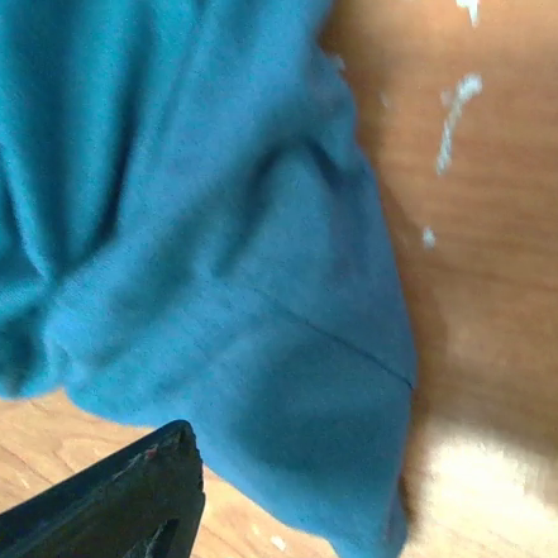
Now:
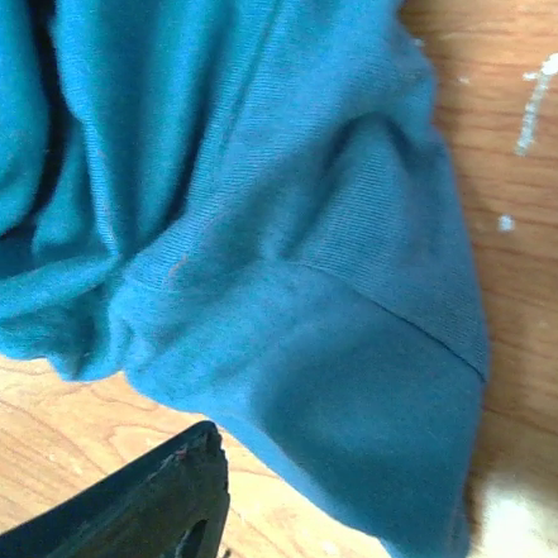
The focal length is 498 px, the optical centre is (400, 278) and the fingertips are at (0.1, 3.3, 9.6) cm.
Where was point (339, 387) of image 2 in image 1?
[275, 401]
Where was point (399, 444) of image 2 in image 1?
[335, 453]
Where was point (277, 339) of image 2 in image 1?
[216, 355]
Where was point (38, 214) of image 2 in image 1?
out of view
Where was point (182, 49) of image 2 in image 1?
[103, 76]
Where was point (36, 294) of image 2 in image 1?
out of view
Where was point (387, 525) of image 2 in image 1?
[330, 524]
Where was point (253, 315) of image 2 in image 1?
[192, 332]
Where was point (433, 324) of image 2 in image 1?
[362, 340]
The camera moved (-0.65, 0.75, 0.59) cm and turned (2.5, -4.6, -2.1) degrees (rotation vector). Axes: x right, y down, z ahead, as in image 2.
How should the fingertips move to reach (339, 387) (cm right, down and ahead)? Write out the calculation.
In image 1: (275, 401)
Lens distortion: small
With the camera's turn undone = (275, 401) rotated by (-2.5, 4.6, 2.1) degrees = (311, 418)
Parallax in y = 418 − 387 = 31 px
Pixels from centre = 418 − 278 = 140 px
Depth = (focal length × move down − pixels from centre × move ahead) / parallax = (498 × 0.75 − 140 × 0.59) / 31 = (373.5 − 82.6) / 31 = 290.9 / 31 = 9.4 cm
Right of the camera = (x − centre x) × depth / focal length = (339 − 400) × 9.4 / 498 = -1.2 cm
Down from the camera = (y − centre y) × depth / focal length = (387 − 278) × 9.4 / 498 = 2.1 cm
Offset = (right, down, depth) − fingertips = (-1.2, 2.1, 9.4) − (0.1, 3.3, 9.6) = (-1.3, -1.2, -0.2) cm
Between the fingers? maybe
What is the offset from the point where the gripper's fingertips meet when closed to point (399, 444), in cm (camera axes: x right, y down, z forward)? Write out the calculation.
In image 1: (335, 453)
Lens distortion: small
With the camera's turn undone = (335, 453) rotated by (-2.5, 4.6, 2.1) degrees = (368, 475)
Parallax in x = 368 − 399 = -31 px
Pixels from centre = 368 − 400 = -32 px
Depth = (focal length × move right − pixels from centre × move ahead) / parallax = (498 × (-0.65) − (-32) × 0.59) / (-31) = (-323.7 − (-18.88)) / (-31) = -304.82 / (-31) = 9.8 cm
Right of the camera = (x − centre x) × depth / focal length = (399 − 400) × 9.8 / 498 = 0.0 cm
Down from the camera = (y − centre y) × depth / focal length = (444 − 278) × 9.8 / 498 = 3.3 cm
Offset = (right, down, depth) − fingertips = (0.0, 3.3, 9.8) − (0.1, 3.3, 9.6) = (-0.1, 0.0, 0.2) cm
Between the fingers? yes
